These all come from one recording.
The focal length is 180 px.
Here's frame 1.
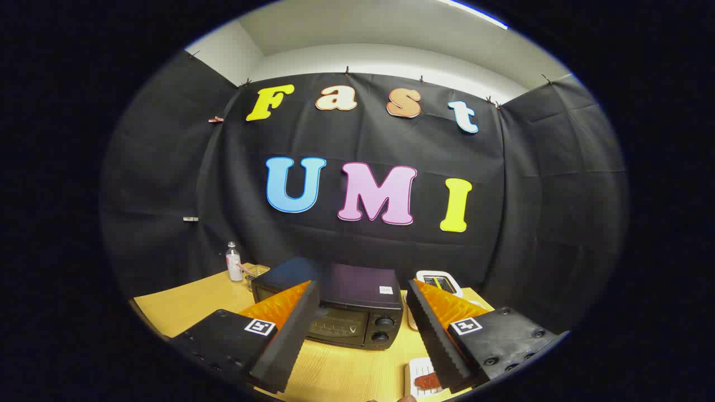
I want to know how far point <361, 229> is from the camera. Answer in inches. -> 33.7
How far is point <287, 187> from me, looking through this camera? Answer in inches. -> 33.7
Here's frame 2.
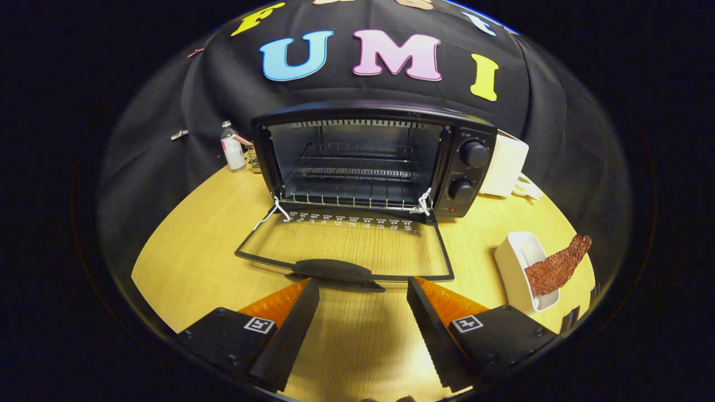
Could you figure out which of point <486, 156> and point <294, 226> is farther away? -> point <294, 226>
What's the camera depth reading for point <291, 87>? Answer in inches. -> 21.1
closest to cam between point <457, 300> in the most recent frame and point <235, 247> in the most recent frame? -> point <457, 300> in the most recent frame
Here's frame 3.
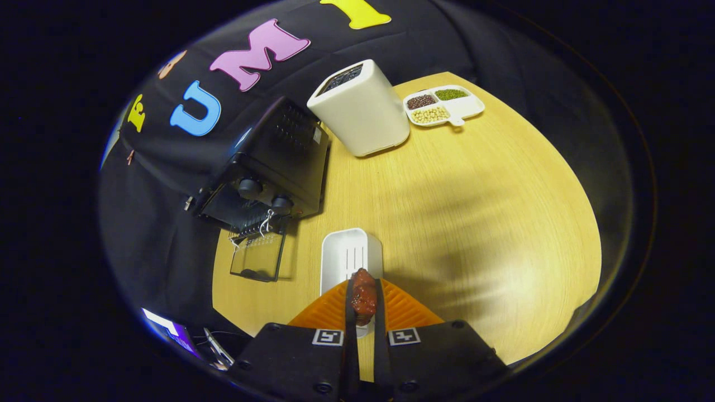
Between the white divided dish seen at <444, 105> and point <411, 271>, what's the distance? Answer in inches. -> 12.9
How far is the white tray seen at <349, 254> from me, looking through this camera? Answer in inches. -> 9.5
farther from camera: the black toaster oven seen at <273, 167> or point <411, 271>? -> black toaster oven seen at <273, 167>
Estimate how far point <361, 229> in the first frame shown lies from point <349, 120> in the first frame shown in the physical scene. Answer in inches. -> 25.6
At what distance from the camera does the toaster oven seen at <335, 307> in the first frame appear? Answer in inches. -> 11.5
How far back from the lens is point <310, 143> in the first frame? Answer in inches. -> 33.9
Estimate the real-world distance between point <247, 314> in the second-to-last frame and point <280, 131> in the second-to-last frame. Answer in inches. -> 10.5
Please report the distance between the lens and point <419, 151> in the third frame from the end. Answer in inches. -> 34.4
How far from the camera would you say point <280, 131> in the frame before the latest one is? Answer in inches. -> 9.2
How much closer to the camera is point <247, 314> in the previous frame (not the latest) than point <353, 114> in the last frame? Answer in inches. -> 6.3
